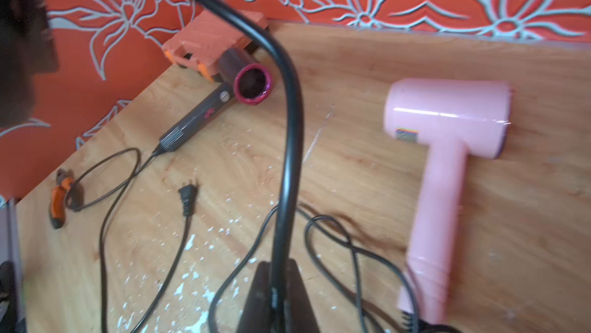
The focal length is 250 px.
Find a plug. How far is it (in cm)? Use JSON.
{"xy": [189, 191], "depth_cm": 39.6}
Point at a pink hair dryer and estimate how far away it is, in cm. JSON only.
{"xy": [451, 114], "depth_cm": 26.2}
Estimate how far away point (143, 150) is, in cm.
53.3
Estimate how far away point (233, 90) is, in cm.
48.1
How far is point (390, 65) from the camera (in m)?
0.42
